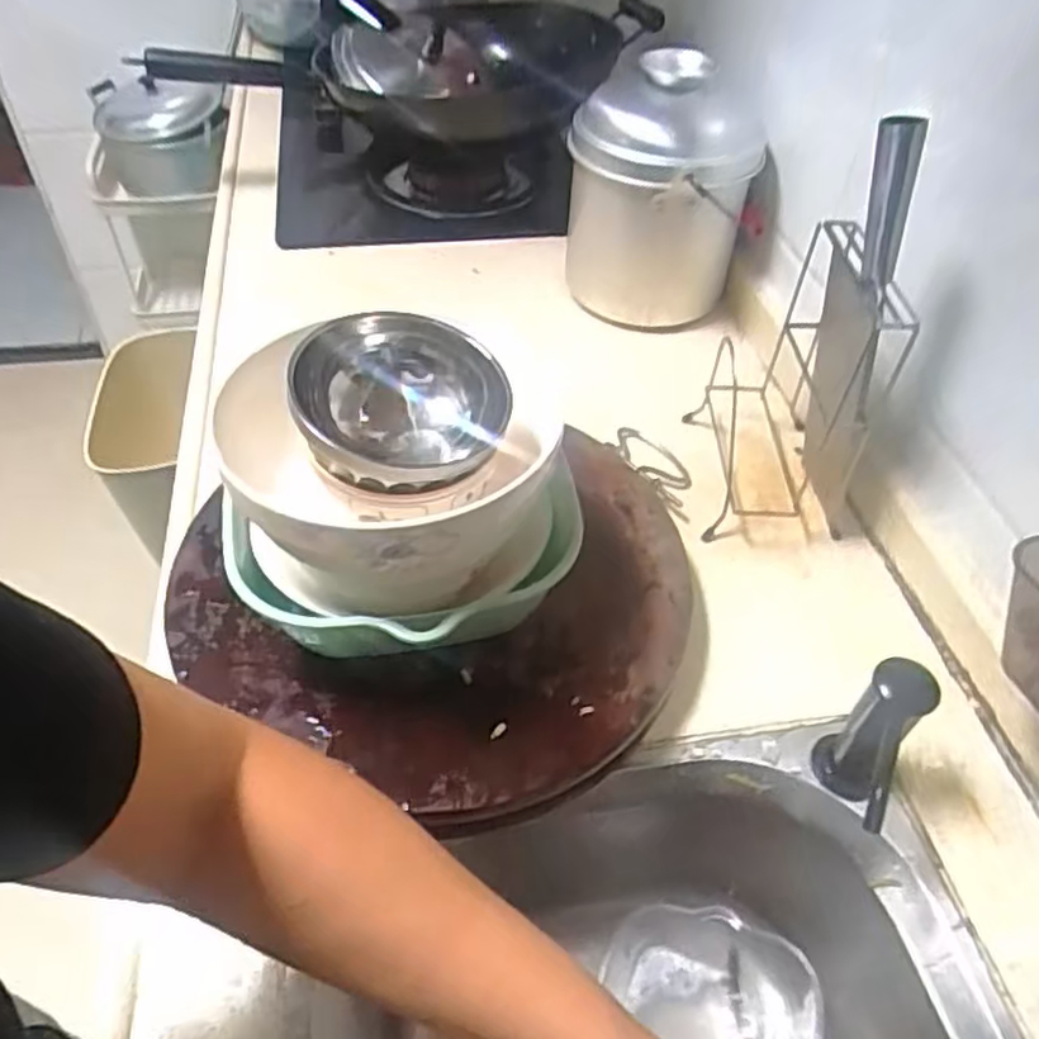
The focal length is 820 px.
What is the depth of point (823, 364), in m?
0.616
